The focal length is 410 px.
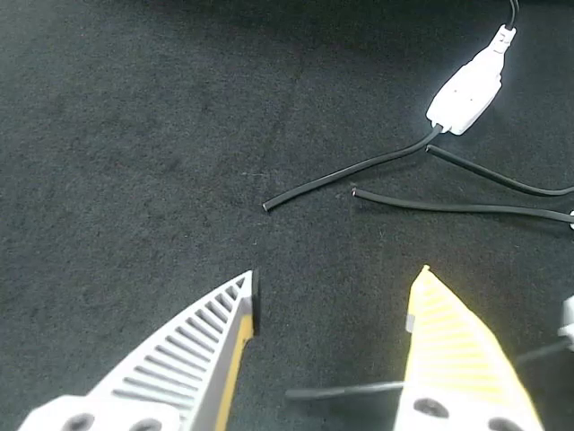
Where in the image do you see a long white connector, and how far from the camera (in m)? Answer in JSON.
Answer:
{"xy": [467, 87], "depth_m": 0.265}

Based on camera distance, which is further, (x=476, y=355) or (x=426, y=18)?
(x=426, y=18)

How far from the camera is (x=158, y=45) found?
0.298 metres

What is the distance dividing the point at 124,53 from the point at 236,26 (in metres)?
0.086

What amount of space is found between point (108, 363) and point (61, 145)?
0.449ft

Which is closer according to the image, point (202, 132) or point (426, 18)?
point (202, 132)

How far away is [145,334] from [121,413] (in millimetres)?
134

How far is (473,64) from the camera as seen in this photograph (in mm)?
266

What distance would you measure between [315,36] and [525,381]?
26.2cm

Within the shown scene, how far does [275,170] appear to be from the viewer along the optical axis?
0.251 meters

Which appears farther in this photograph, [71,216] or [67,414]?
[71,216]

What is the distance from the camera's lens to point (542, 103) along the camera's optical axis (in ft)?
0.959

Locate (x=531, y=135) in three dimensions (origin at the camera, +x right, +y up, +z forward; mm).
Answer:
(172, 51, 277)

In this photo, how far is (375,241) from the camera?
0.756 feet

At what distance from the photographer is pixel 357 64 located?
0.988 ft

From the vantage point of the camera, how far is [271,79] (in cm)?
28.9

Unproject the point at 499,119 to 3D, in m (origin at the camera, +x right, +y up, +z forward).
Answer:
(0.152, 0.063, 0.282)

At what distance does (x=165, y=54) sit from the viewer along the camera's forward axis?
0.966 feet
